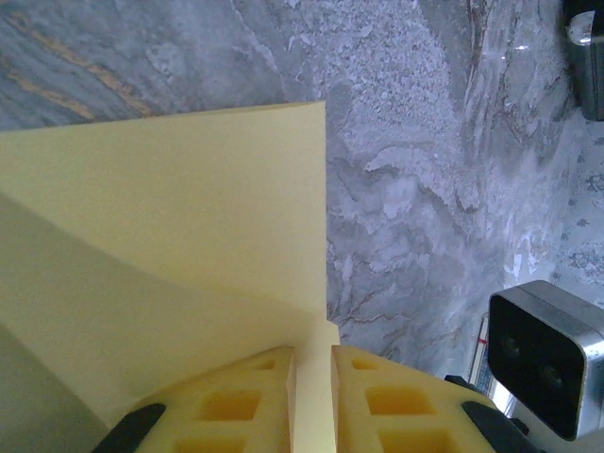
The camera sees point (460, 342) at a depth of 0.236 metres.
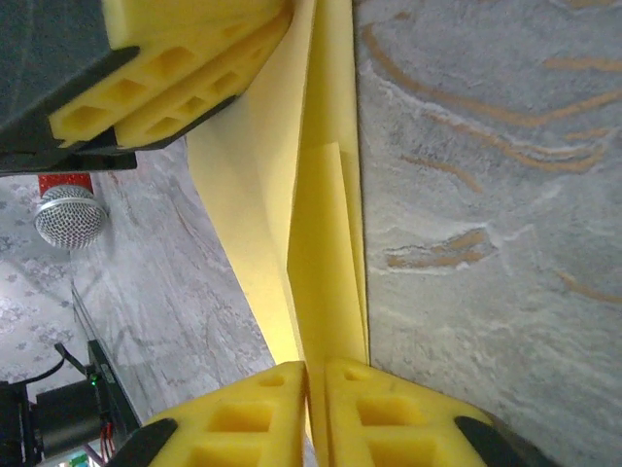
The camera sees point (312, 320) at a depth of 0.097 metres.
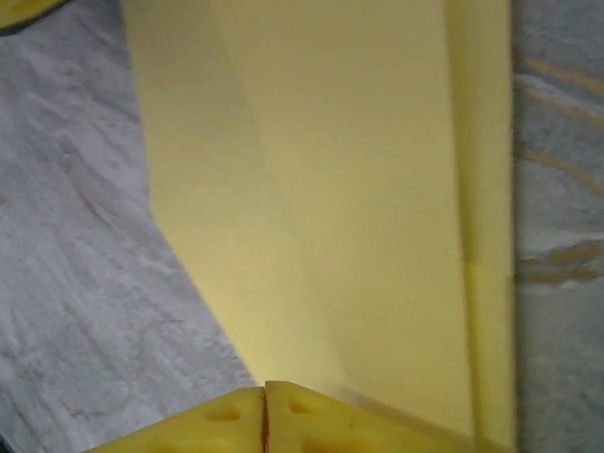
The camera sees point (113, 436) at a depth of 0.201 metres.
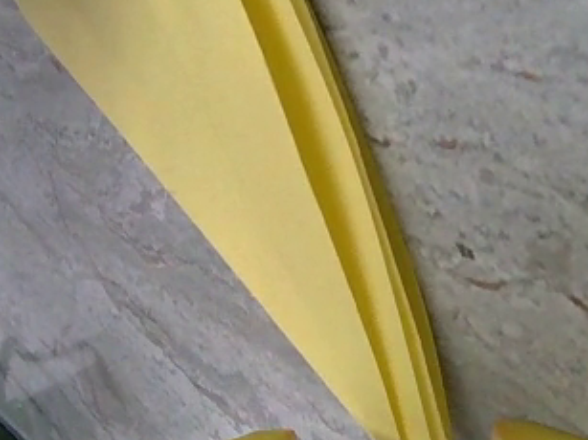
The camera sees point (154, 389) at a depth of 0.199 metres.
